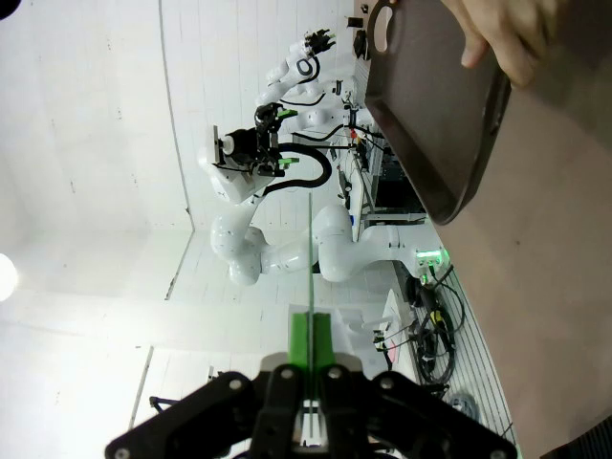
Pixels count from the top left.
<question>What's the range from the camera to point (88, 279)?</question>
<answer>10.2 feet</answer>
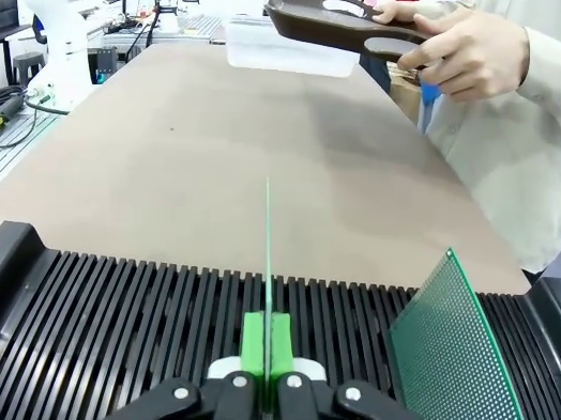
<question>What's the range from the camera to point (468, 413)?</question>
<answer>0.5 feet</answer>
